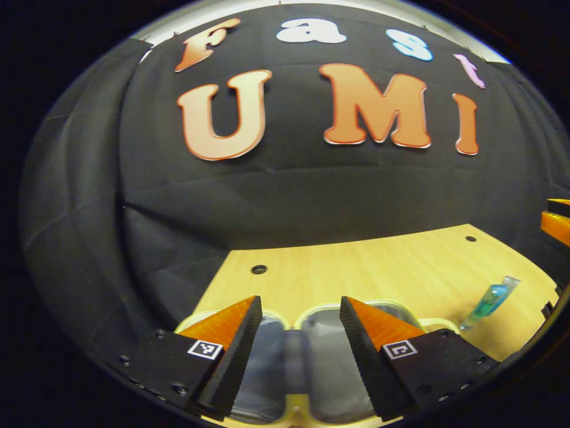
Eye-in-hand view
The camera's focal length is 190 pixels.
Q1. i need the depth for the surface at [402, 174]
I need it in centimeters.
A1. 55.5 cm.

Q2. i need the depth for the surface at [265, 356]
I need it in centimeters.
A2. 23.9 cm.

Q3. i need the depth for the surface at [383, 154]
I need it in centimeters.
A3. 52.7 cm.

